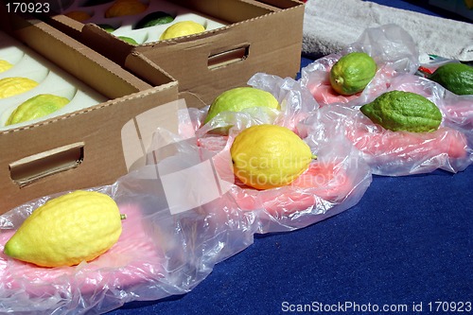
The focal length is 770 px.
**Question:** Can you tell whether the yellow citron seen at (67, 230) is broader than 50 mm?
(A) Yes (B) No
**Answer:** (A)

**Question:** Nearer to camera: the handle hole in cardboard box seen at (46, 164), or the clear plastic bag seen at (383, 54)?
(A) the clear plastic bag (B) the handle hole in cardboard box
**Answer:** (B)

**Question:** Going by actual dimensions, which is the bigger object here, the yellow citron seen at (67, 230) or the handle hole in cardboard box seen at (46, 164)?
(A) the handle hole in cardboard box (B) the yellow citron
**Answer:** (B)

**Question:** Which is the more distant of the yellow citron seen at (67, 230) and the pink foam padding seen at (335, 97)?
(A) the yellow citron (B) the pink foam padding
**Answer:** (B)

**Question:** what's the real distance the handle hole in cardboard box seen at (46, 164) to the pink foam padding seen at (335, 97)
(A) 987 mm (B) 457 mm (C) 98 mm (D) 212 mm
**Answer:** (B)

